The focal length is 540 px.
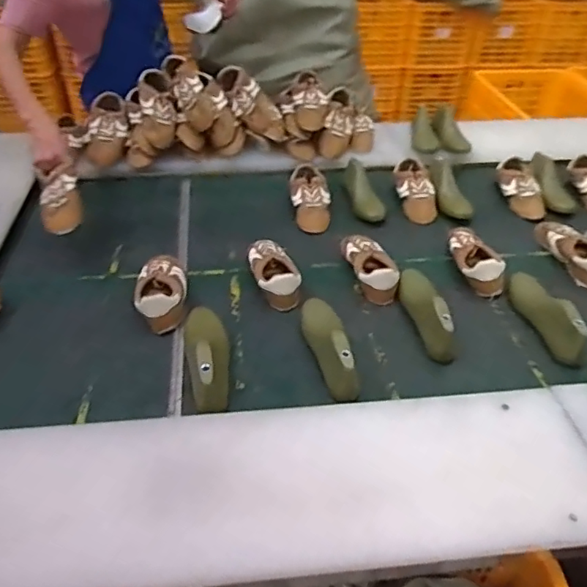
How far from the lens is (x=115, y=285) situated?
1.105 metres

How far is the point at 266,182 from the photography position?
146.4cm

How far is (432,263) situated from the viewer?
3.953 feet

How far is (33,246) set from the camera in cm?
107.7

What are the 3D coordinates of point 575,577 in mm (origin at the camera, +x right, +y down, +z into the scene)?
(481, 485, 914)

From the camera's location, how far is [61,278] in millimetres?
1059

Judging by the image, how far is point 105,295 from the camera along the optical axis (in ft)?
3.497

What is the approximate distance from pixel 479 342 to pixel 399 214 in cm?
46.3

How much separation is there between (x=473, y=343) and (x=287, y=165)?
0.775m

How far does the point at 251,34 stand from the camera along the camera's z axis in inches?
62.36

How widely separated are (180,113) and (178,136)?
0.060 metres

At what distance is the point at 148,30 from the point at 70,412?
1082 millimetres

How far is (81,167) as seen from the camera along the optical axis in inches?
54.65

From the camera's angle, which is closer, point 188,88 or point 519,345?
point 519,345

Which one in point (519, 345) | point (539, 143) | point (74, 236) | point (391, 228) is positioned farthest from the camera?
point (539, 143)

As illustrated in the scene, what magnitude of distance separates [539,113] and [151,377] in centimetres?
223.8

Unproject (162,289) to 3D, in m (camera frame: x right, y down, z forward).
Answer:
(-0.252, -0.008, 1.030)

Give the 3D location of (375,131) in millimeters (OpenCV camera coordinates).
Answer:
(242, -476, 1575)

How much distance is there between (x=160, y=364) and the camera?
3.137 feet

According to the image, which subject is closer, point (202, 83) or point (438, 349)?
point (438, 349)

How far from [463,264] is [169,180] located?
0.793 metres

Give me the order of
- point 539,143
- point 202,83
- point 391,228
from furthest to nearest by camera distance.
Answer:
point 539,143 → point 202,83 → point 391,228

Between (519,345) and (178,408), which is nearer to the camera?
(178,408)
